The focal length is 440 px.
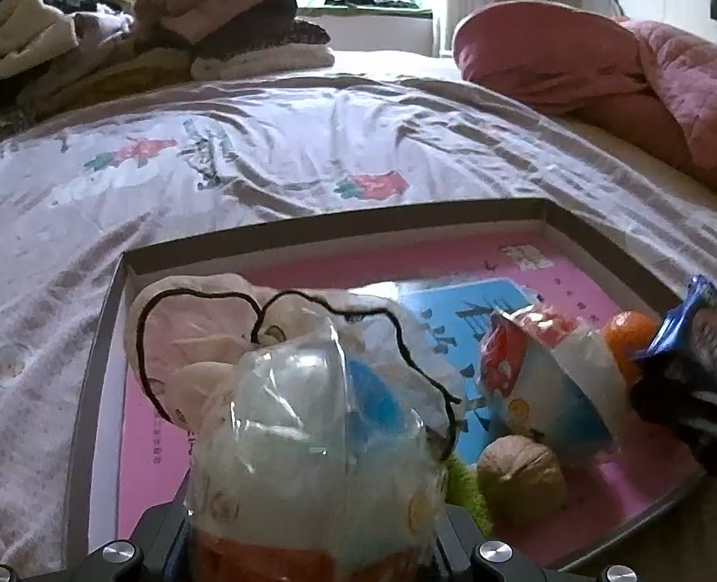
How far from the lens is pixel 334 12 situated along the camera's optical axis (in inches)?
93.46

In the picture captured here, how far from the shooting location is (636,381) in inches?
5.58

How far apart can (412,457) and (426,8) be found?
320.2 cm

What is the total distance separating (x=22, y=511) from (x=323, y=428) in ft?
0.484

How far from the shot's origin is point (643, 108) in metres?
0.617

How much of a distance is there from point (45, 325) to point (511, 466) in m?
0.252

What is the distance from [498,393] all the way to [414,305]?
9.4 cm

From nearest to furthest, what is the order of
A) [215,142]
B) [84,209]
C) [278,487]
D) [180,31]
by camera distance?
[278,487] → [84,209] → [215,142] → [180,31]

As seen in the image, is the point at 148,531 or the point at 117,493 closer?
the point at 148,531

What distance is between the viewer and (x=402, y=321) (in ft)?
0.441

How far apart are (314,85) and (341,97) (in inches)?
5.52

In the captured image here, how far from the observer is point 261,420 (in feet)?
0.271

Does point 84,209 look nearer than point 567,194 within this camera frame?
Yes

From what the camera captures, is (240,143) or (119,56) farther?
(119,56)

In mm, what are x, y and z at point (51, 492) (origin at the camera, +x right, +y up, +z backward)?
(-124, -78, -131)

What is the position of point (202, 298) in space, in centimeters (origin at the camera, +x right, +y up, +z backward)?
(-4.9, -0.2, -13.2)

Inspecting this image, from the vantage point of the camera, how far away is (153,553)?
0.068m

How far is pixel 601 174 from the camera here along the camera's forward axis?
1.497 feet

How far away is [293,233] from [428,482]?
205mm

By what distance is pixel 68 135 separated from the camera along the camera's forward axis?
558 mm

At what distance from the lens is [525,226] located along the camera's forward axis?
311mm

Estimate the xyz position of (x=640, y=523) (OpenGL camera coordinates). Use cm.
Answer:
(9.0, -6.6, -10.0)

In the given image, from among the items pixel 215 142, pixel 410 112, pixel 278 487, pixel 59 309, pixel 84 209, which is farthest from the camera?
pixel 410 112
